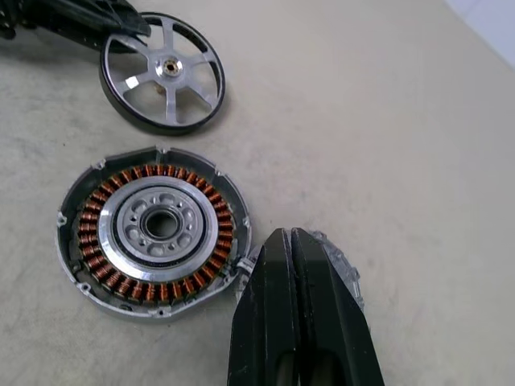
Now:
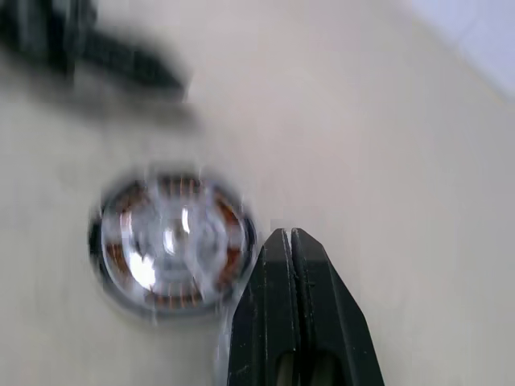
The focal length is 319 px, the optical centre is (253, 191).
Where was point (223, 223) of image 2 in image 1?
moved
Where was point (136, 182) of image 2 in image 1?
moved
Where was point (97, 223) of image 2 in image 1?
moved
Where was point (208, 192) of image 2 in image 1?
moved
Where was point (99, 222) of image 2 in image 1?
moved
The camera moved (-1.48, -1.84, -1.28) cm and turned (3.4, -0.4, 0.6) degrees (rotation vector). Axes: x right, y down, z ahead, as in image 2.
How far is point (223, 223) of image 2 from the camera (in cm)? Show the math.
Match in image 1: it moved, so can't triangulate
Depth ≈ 18.5 cm
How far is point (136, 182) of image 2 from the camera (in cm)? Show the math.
Match in image 1: it moved, so can't triangulate
Depth ≈ 18.7 cm
